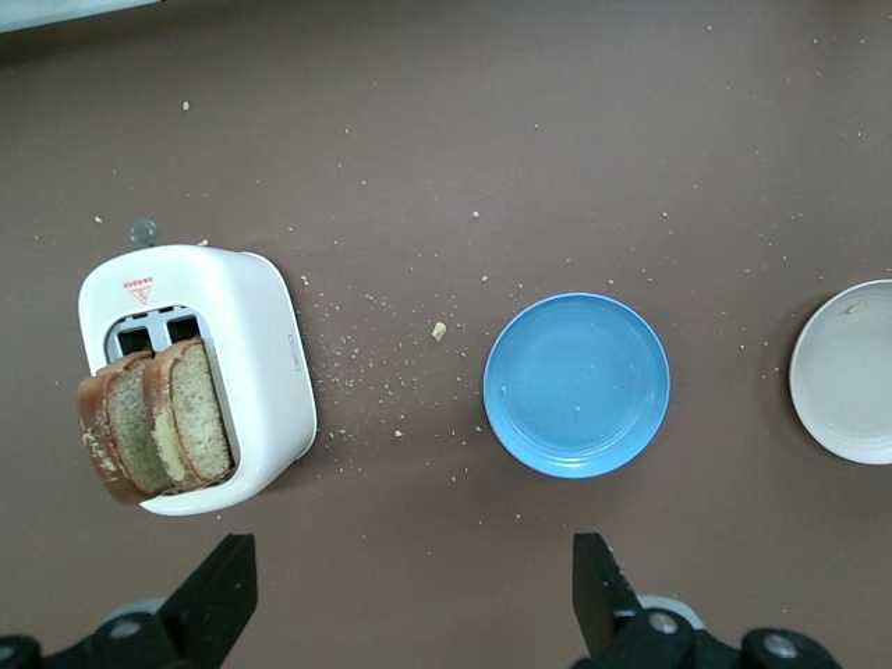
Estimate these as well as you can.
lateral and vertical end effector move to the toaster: Left 22 cm, up 7 cm.
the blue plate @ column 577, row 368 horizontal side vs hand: Right.
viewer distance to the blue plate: 58 cm.
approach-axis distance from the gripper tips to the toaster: 27 cm.
